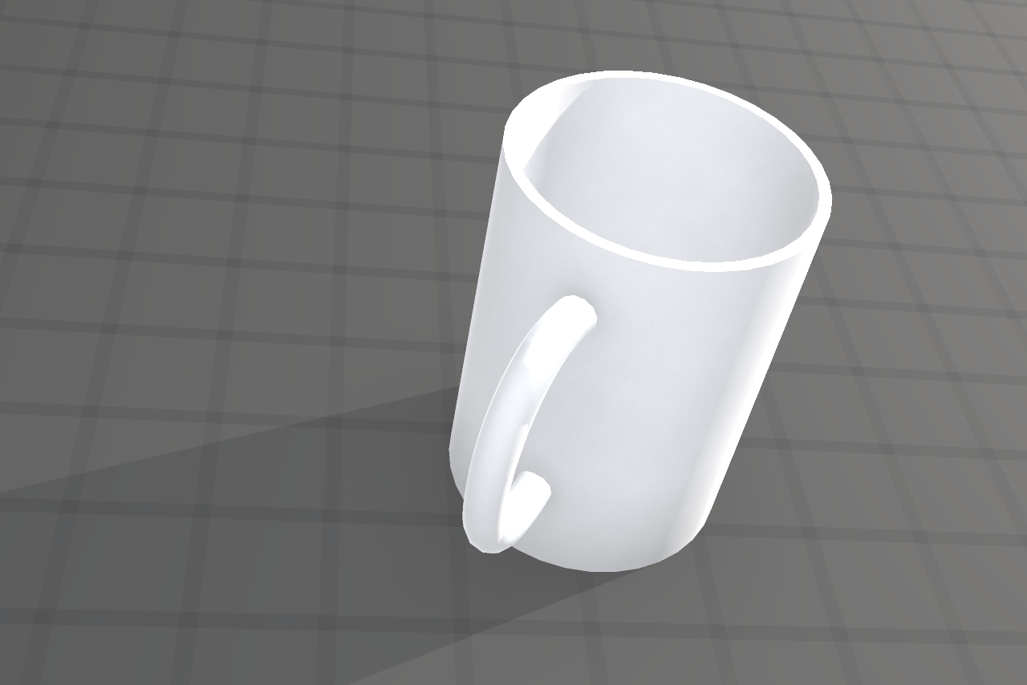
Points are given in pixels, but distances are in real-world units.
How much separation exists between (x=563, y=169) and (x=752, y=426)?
0.356 feet

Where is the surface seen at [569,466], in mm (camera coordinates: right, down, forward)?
(14, 31, 316)

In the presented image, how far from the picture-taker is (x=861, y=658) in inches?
13.20

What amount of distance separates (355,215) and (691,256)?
133 millimetres

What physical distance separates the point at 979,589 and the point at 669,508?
98 mm

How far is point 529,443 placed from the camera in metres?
0.318

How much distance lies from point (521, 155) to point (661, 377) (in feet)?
0.220

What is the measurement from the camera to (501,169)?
293 mm

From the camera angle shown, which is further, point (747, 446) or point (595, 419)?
point (747, 446)

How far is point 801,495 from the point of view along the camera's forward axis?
1.227 feet

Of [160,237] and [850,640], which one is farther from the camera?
[160,237]

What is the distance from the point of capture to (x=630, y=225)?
356mm

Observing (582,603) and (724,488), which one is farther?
(724,488)

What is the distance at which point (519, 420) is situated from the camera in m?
0.268

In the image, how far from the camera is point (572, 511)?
32.6 cm

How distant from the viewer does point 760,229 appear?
13.05 inches

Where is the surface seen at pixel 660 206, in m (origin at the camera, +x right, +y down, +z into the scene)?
(0.040, -0.037, 0.350)
